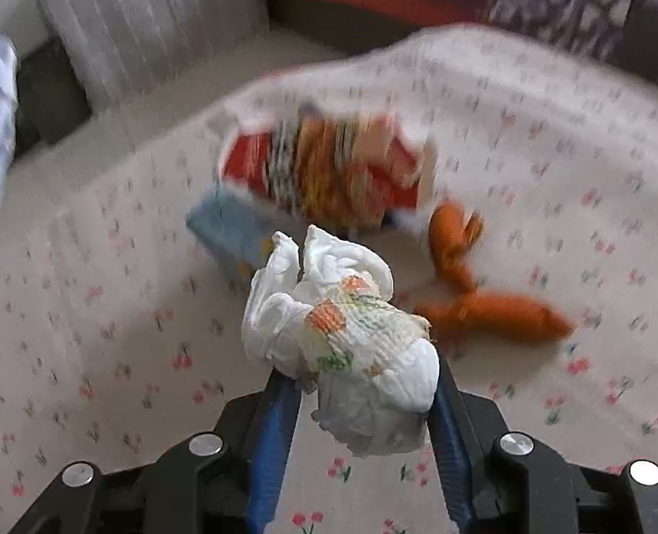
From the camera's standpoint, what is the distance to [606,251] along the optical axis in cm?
23.4

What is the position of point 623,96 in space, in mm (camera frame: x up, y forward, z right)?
(163, 322, 278)

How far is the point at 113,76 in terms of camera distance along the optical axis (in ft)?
3.638

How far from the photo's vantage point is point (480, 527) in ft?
0.198

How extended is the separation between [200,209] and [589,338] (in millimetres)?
232

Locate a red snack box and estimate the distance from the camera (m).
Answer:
[329, 171], 0.185 m

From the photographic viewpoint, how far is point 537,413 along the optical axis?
187mm

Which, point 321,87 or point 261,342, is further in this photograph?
point 321,87

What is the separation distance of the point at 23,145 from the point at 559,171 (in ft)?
5.040

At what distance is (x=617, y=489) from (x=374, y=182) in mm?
149

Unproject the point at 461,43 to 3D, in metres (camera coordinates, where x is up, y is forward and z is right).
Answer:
(0.257, 0.436, 0.149)

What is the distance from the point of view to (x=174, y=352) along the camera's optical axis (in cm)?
25.0

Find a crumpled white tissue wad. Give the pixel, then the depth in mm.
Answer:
(350, 340), 97 mm

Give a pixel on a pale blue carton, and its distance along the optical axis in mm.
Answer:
(230, 234), 229 mm

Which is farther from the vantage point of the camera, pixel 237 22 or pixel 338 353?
pixel 237 22

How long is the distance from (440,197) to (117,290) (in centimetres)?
24.0

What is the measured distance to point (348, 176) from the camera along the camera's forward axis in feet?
0.601

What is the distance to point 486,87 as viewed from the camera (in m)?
0.354

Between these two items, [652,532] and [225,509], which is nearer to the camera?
[652,532]

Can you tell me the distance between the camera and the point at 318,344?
9.8 centimetres
